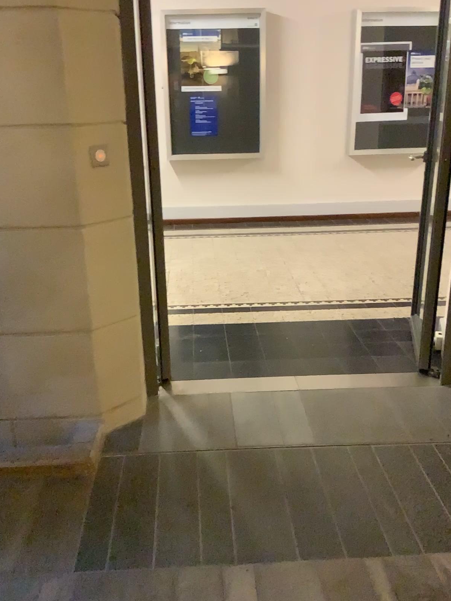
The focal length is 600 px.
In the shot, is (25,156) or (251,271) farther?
(251,271)

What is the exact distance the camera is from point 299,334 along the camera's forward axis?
12.3ft

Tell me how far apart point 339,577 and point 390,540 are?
254mm

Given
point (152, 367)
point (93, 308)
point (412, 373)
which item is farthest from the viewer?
point (412, 373)

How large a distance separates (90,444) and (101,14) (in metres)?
1.69

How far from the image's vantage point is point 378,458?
96.4 inches

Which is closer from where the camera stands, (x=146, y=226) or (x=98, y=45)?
(x=98, y=45)

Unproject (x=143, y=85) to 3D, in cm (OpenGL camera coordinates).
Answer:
(-35, 93, -257)

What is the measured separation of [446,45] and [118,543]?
243 cm

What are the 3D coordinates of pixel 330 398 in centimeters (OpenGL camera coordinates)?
(51, -48, -293)

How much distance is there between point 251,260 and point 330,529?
3.09 meters

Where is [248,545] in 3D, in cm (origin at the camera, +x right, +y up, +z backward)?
(8, -81, -200)

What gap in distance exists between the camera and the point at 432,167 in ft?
9.35

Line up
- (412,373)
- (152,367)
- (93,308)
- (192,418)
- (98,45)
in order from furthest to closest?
(412,373)
(152,367)
(192,418)
(93,308)
(98,45)

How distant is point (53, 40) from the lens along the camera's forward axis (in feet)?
6.96

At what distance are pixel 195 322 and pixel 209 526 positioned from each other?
75.4 inches

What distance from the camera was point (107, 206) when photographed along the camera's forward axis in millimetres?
2401

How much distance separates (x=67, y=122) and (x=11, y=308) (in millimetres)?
782

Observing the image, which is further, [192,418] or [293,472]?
[192,418]

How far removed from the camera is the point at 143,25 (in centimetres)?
252

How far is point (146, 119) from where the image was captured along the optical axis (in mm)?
2637

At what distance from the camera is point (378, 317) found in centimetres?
399

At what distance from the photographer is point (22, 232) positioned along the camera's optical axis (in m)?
2.34
